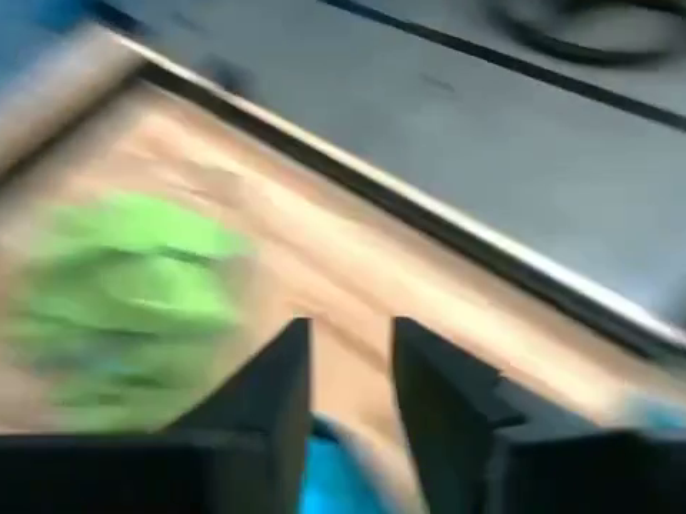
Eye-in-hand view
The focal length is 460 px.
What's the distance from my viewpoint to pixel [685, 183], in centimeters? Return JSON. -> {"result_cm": 147.4}
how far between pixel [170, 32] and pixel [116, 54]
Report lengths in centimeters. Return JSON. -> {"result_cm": 182.1}
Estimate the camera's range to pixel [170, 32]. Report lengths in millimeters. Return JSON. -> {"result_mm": 2261}
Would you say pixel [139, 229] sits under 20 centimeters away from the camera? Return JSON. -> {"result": false}
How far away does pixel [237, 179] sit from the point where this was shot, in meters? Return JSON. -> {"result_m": 0.557}
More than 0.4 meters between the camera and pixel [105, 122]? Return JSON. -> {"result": true}
